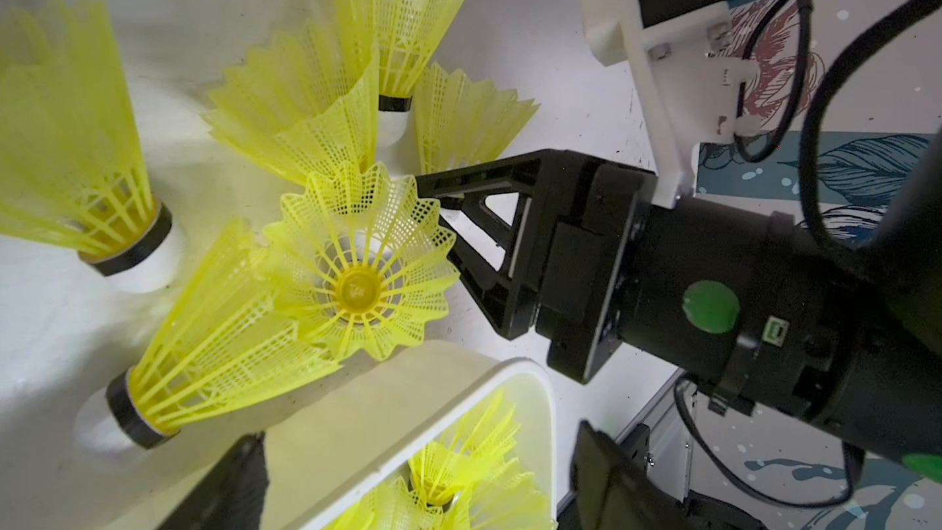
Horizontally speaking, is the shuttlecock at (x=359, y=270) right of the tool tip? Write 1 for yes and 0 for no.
0
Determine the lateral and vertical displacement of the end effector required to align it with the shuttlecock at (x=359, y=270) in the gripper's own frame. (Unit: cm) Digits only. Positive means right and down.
[-2.9, 2.4]
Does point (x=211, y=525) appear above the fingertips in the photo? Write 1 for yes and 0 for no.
0
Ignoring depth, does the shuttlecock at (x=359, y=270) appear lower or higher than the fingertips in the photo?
higher
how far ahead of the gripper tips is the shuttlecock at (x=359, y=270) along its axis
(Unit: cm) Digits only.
9.7
